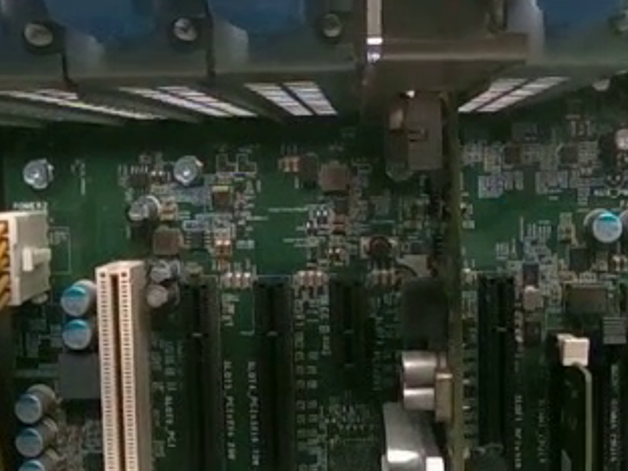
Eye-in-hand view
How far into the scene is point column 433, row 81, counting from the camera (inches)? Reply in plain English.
The distance between the lens and point column 433, row 81 is 5.1 in.
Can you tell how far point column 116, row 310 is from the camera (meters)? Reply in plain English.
Relative to the camera, point column 116, row 310 sits at a depth of 0.215 m.
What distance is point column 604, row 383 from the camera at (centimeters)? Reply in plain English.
The estimated depth of point column 604, row 383 from the camera is 21.2 cm.
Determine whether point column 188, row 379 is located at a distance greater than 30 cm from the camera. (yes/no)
No
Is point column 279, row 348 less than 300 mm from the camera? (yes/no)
Yes
